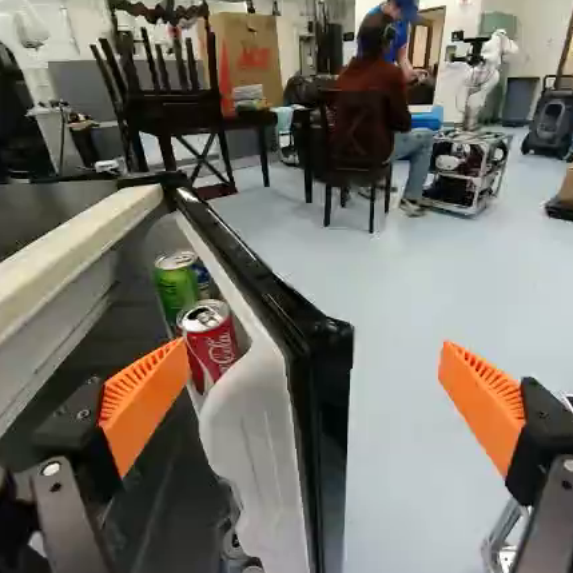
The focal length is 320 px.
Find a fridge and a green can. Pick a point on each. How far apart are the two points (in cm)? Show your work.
Fridge: pixel (44, 281), depth ~ 27.4 cm
Green can: pixel (172, 269), depth ~ 38.2 cm
Difference in the image plane ~ 6.4 cm
Depth difference = 38.2 - 27.4 = 10.8 cm
Distance = sqrt(difference in the image plane**2 + depth difference**2) = sqrt(6.4**2 + 10.8**2) = 12.6 cm
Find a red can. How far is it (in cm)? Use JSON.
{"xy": [205, 322], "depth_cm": 32.0}
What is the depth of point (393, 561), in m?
0.69
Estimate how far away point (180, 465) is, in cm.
49.9
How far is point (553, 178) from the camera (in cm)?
339.3
